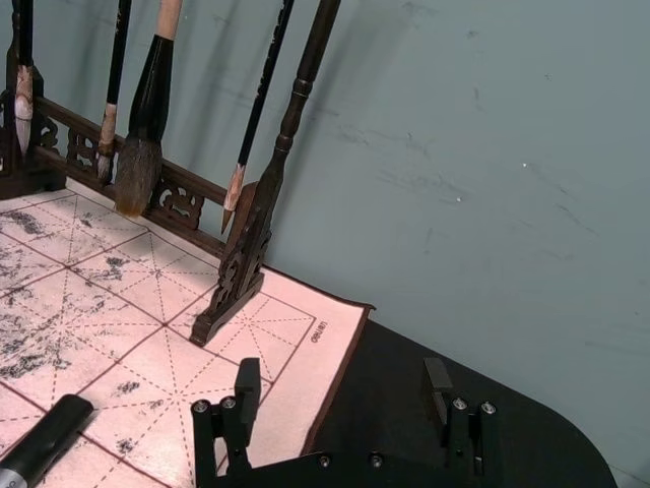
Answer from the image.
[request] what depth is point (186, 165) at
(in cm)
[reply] About 43.9 cm.
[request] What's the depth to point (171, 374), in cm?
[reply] About 27.8 cm.
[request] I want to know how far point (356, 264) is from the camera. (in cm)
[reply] About 42.7 cm.
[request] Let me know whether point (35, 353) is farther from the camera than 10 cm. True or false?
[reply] True.
